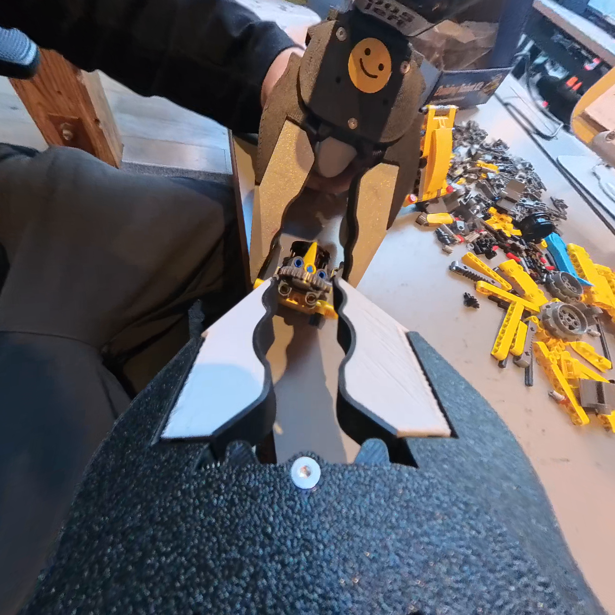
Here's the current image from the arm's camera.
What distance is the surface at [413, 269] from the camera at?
24.7 cm.

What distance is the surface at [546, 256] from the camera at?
32.2 cm.

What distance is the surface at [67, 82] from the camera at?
74.9 cm.

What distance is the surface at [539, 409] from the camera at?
21.1 cm.

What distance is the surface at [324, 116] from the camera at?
15.2 cm.

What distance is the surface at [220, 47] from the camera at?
20.4 cm.

